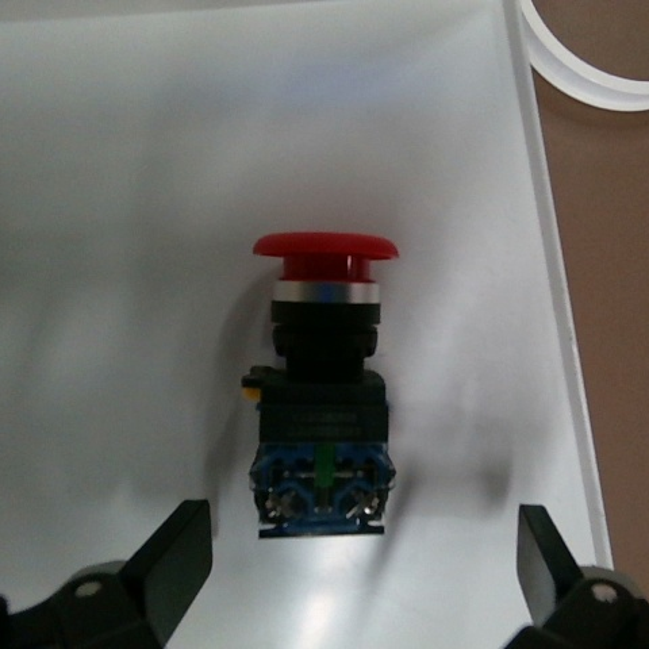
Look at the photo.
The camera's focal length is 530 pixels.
- pre-approach fingertip alignment for the red-capped button near (314, 256): Left by 0.5 in, then up by 3.2 in.
